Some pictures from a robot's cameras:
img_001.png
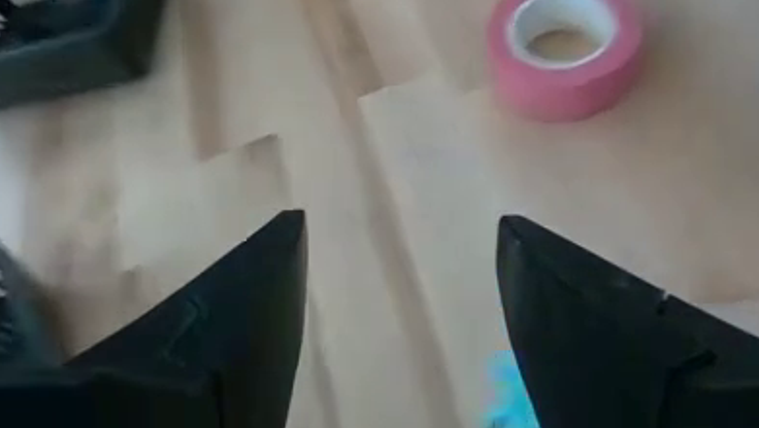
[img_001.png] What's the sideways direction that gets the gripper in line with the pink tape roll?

right

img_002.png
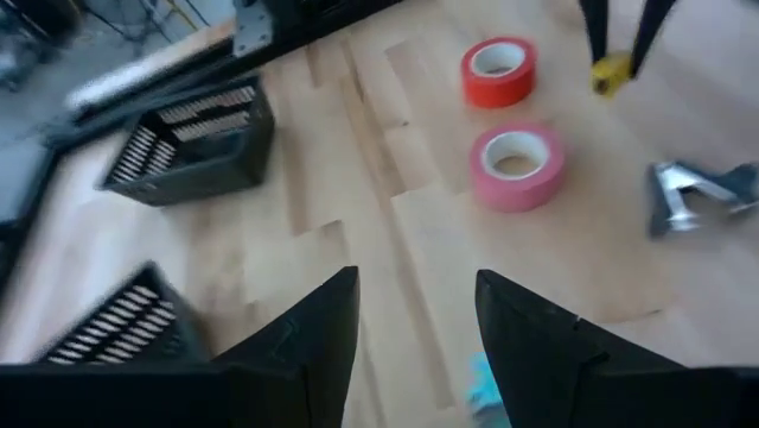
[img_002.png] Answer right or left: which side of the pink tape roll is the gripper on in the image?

left

